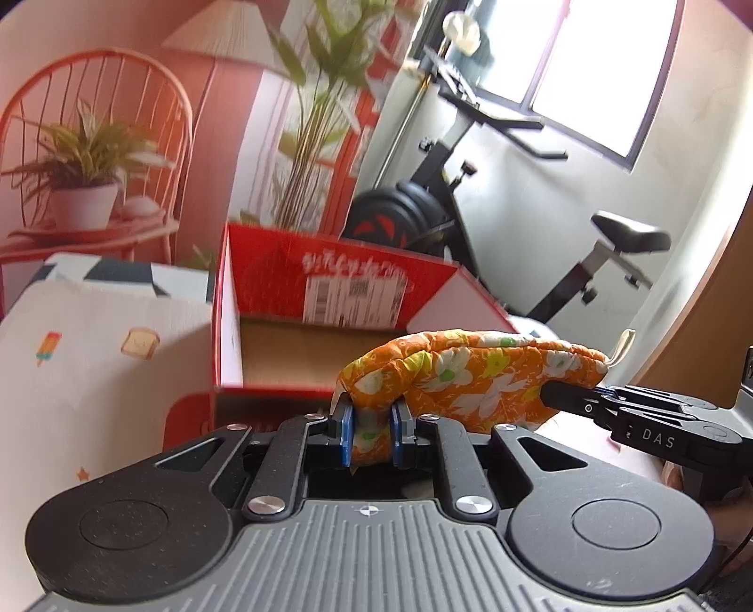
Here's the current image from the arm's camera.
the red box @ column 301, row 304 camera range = 423 mm.
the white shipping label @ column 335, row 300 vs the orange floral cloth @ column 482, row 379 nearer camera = The orange floral cloth.
